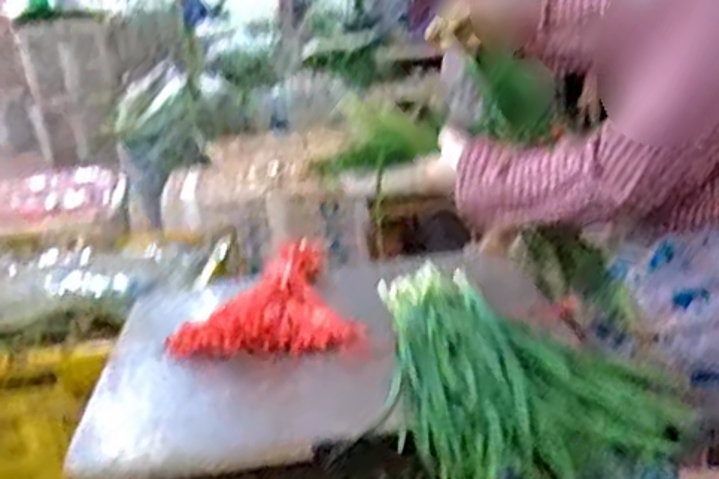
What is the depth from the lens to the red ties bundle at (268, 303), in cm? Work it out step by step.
Edge pixels: (166, 338), (366, 338)
Physical size parallel to the image plane ≈ 28.3 cm
Size in pixels = 366 - 166 = 200 px
Focal length ≈ 920 px
Depth = focal length · physical size / size in pixels = 920 · 28.3 / 200 = 130.2 cm
